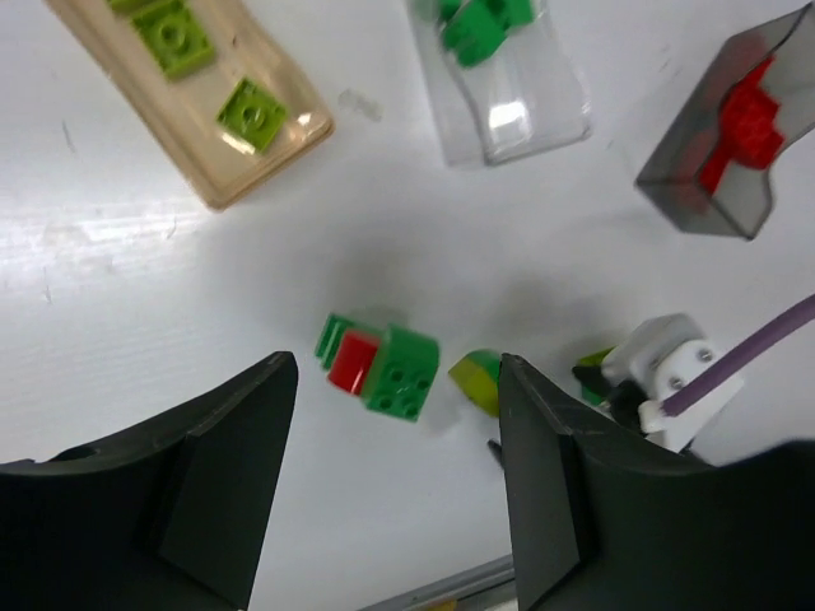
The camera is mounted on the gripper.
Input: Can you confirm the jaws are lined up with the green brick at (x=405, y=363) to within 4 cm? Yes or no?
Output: no
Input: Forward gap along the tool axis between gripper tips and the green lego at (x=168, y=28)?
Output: 21.0 cm or so.
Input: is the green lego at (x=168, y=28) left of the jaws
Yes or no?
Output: yes
